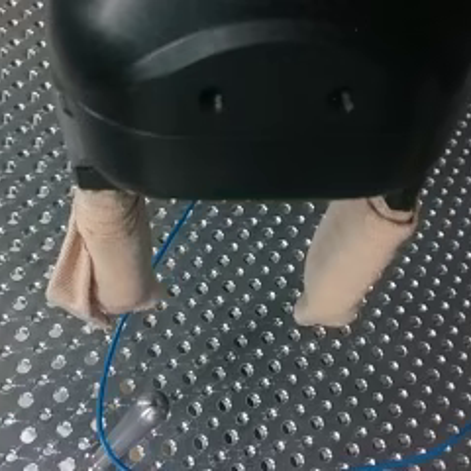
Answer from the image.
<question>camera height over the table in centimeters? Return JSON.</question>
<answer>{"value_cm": 36.8}</answer>
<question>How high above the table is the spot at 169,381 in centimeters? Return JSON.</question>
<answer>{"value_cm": 0.0}</answer>
